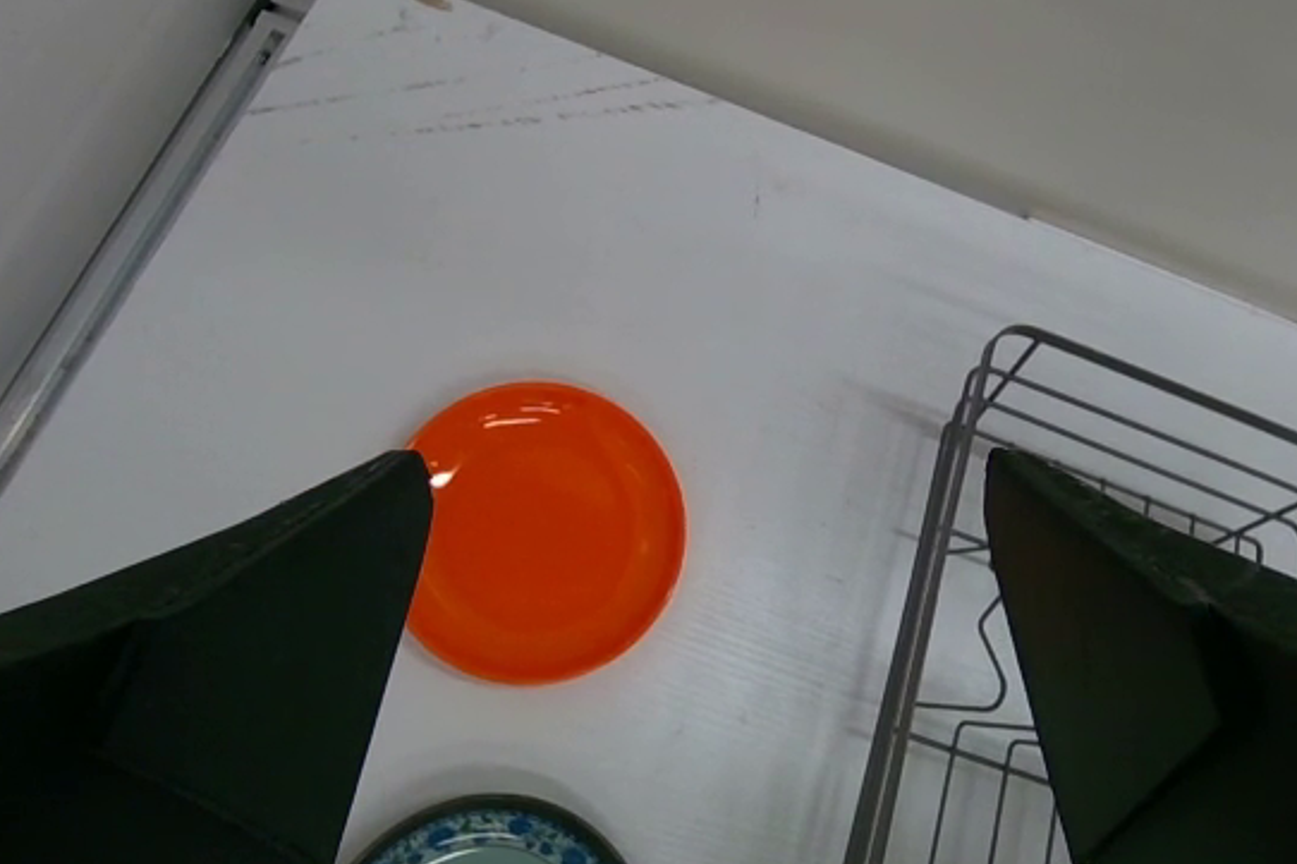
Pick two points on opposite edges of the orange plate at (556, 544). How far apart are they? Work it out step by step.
Actual size ≈ 15.1 cm
Edges: (546, 681), (550, 384)
Apparent size = √((550 − 546)² + (681 − 384)²) = 297 px
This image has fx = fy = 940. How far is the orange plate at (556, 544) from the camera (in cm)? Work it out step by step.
Distance from the camera = focal length × actual size ÷ apparent size = 940 × 15.1 ÷ 297 = 47.8 cm
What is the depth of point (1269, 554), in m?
0.579
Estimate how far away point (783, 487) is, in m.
0.521
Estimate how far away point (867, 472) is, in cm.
53.6
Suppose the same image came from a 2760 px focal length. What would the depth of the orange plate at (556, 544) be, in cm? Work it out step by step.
Distance from the camera = focal length × actual size ÷ apparent size = 2760 × 15.1 ÷ 297 = 140.3 cm
